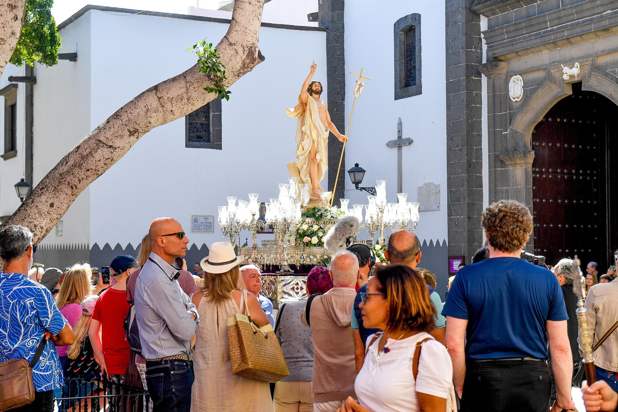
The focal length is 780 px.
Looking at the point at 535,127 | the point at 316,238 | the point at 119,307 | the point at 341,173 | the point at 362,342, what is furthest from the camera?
the point at 341,173

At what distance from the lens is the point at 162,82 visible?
5.66 meters

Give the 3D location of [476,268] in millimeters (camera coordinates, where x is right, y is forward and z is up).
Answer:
(830, 3861, -308)

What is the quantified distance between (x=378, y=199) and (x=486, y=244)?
5991 mm

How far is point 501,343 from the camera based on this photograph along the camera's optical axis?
3.76 m

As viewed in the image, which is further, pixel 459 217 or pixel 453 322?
pixel 459 217

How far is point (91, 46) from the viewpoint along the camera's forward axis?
16.2 metres

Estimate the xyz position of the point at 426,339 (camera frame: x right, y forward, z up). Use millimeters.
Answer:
(466, 3096, -532)

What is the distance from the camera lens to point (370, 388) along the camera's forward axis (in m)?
3.15

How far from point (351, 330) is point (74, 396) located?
2.68 m

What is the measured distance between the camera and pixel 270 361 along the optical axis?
15.3ft

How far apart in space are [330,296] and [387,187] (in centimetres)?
1238

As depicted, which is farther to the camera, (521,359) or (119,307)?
(119,307)

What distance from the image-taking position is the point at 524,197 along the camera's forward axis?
14633 mm

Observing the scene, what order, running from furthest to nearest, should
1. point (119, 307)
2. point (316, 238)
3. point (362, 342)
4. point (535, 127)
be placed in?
1. point (535, 127)
2. point (316, 238)
3. point (119, 307)
4. point (362, 342)

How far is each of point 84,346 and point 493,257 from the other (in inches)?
170

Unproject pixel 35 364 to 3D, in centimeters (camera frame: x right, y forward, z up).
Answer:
(-157, 448, -91)

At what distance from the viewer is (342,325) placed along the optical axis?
4867mm

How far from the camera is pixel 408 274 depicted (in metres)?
3.19

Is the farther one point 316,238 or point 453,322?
point 316,238

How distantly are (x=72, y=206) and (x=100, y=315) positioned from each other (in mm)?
11667

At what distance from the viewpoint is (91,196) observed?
16.0m

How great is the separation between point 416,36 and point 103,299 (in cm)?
1221
